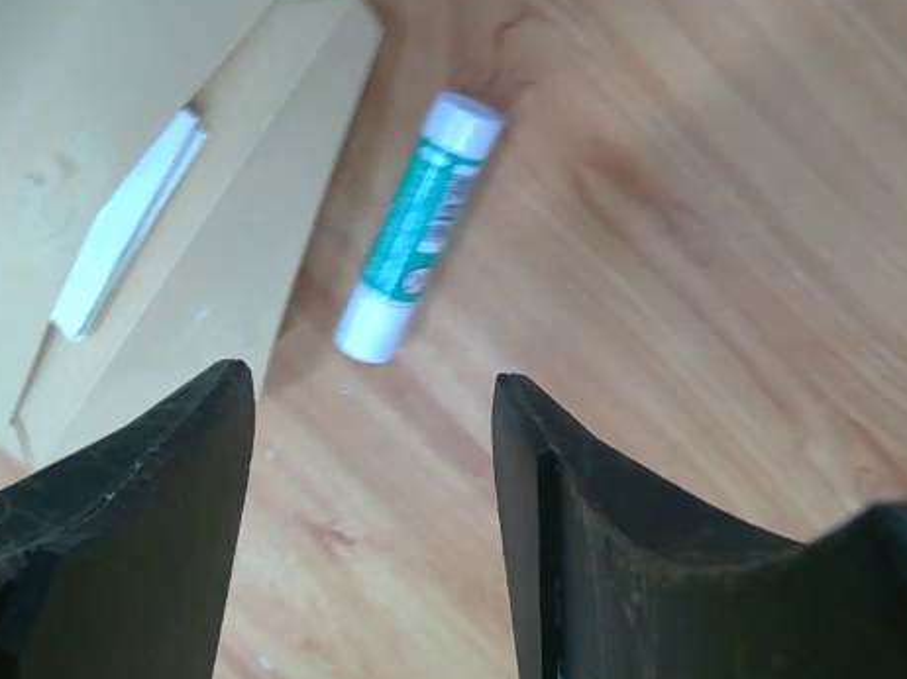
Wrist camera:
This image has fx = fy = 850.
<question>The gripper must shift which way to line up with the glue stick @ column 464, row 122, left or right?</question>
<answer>Right!</answer>
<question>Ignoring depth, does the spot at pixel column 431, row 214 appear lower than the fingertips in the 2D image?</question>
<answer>No</answer>
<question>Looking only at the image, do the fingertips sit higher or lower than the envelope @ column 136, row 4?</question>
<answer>Lower</answer>
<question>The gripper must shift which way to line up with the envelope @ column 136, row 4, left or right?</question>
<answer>Left!</answer>
